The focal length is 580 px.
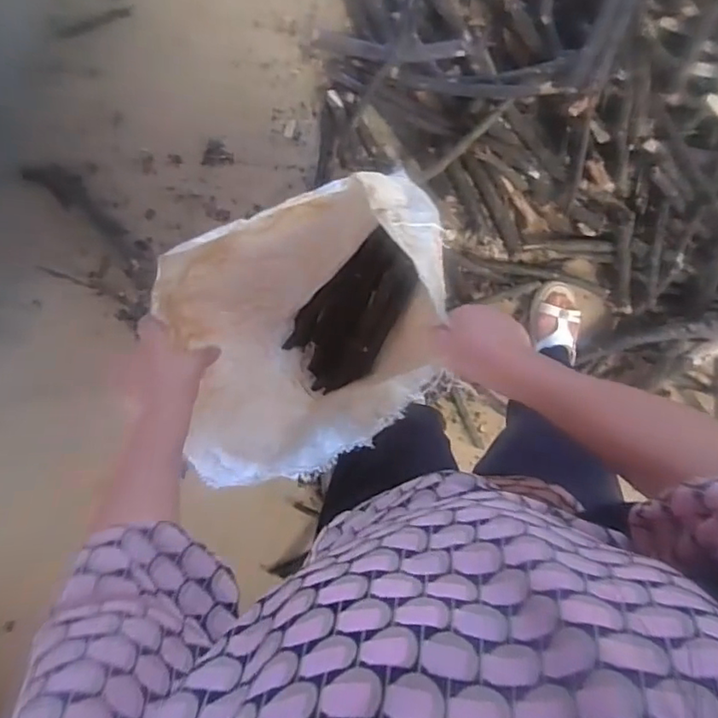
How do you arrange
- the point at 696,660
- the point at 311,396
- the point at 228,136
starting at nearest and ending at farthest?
the point at 696,660, the point at 311,396, the point at 228,136

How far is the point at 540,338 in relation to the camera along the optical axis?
3.900ft

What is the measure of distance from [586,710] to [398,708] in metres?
0.073

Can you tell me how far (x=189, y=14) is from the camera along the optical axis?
123.1cm

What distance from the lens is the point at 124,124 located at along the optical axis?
49.89 inches

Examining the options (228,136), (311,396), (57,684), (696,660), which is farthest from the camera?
(228,136)

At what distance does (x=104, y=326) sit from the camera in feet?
4.405

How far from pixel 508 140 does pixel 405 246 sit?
0.694 metres

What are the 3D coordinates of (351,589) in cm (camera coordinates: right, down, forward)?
(-0.3, 11.1, 28.8)

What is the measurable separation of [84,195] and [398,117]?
27.79 inches

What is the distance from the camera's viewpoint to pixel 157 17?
4.089ft

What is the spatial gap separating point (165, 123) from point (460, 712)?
50.53 inches

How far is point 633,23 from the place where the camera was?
3.305 ft

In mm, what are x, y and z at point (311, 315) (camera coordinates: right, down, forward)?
(-86, -82, 1074)

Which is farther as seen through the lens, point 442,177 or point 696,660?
point 442,177

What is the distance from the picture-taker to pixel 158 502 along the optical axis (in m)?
0.506

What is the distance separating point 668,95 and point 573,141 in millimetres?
182

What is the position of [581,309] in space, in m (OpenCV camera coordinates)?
(0.478, -0.106, 1.235)

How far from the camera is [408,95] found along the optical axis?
3.786 feet

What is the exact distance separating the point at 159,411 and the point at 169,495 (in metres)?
0.077

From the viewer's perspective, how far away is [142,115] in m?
1.261

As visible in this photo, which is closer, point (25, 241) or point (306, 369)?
point (306, 369)

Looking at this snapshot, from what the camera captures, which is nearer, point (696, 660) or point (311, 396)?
point (696, 660)
